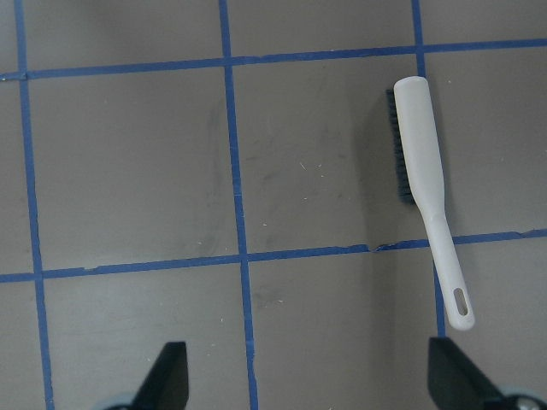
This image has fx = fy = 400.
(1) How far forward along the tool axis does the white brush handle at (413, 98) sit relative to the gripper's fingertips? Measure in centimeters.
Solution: approximately 29.3cm
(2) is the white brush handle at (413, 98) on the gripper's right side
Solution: yep
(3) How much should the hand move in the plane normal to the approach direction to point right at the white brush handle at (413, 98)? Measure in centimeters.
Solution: right: 13.7cm, then up: 14.7cm
